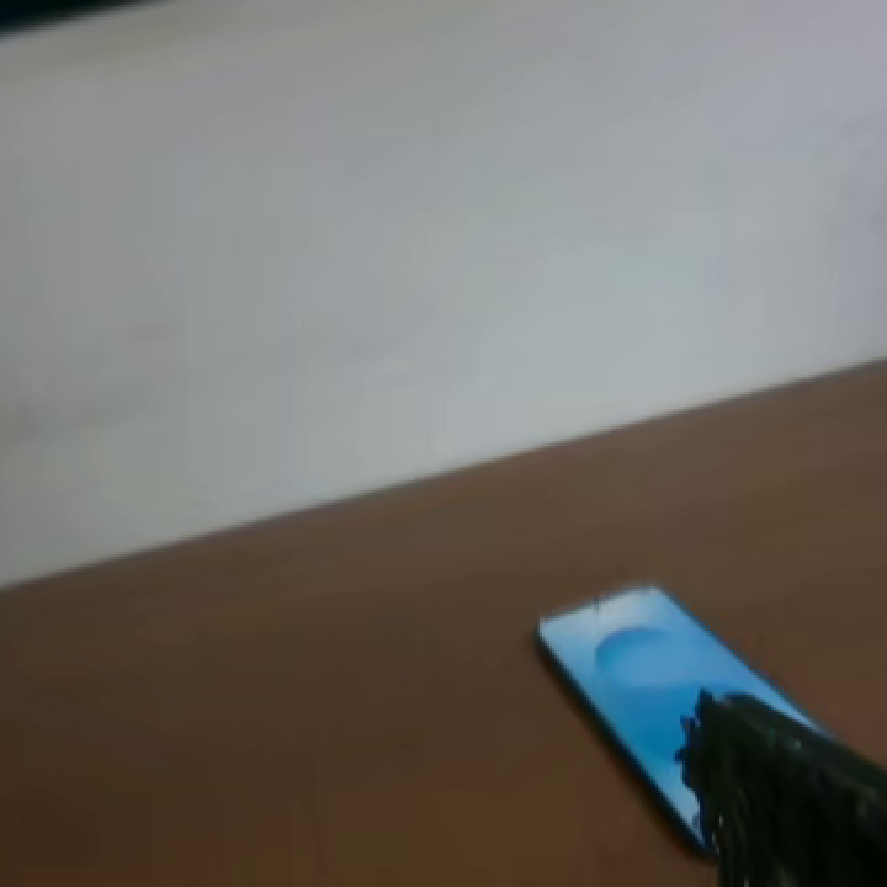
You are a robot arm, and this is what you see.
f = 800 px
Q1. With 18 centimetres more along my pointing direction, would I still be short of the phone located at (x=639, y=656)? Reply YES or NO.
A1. YES

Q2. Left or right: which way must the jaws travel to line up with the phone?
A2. right

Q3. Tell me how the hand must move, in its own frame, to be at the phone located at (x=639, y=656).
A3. 14.9 centimetres to the right; 19.4 centimetres down; 23.6 centimetres forward

